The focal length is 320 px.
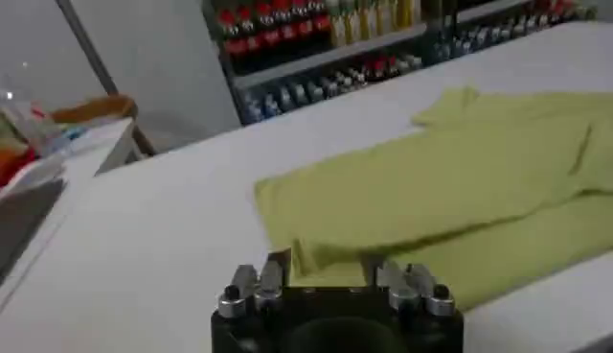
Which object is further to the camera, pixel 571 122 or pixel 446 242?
pixel 571 122

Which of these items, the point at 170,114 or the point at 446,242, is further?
the point at 170,114

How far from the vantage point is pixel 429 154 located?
1.447 ft

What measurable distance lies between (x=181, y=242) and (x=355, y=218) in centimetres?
22.5

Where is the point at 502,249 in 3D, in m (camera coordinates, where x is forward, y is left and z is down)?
(0.289, -0.179, 0.064)

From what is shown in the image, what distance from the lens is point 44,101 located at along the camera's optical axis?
1.680 meters

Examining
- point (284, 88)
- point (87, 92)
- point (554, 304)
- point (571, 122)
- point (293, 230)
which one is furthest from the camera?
point (87, 92)

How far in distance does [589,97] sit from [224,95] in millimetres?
1728

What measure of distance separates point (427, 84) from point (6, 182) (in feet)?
3.222

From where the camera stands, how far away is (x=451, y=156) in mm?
424

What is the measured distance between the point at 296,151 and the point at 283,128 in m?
0.113

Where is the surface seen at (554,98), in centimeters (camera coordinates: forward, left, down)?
(49.0, -38.6, -12.8)

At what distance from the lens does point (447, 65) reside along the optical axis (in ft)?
2.351

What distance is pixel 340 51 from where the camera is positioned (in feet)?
4.440

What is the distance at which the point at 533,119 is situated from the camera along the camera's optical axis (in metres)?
0.453

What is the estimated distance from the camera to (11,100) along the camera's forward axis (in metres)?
0.695

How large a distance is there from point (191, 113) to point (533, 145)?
1827mm

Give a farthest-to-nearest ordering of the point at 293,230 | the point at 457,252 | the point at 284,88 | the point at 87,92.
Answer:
1. the point at 87,92
2. the point at 284,88
3. the point at 293,230
4. the point at 457,252

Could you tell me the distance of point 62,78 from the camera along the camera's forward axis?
1.649 m

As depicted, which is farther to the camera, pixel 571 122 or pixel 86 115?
pixel 86 115

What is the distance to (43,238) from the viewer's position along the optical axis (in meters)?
0.492

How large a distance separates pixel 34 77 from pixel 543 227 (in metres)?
2.176

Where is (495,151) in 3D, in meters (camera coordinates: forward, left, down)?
(0.413, -0.247, -0.038)
